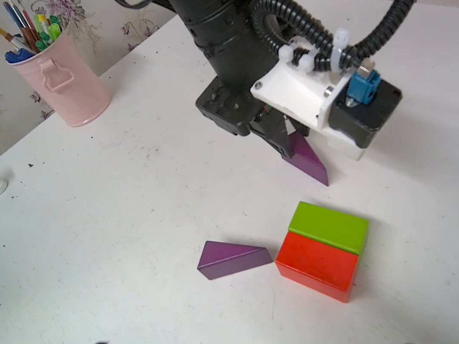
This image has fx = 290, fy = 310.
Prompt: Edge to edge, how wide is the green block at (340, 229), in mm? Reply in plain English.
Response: The green block at (340, 229) measures 28 mm across.

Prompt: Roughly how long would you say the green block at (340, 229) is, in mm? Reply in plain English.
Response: End to end, the green block at (340, 229) spans about 60 mm.

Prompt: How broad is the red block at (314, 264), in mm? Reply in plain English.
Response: The breadth of the red block at (314, 264) is about 34 mm.

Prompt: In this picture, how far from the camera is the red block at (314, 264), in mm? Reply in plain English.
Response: The distance between the camera and the red block at (314, 264) comes out to 228 mm.

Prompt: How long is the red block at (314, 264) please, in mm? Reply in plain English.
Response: Measured along its longest side, the red block at (314, 264) is about 59 mm.

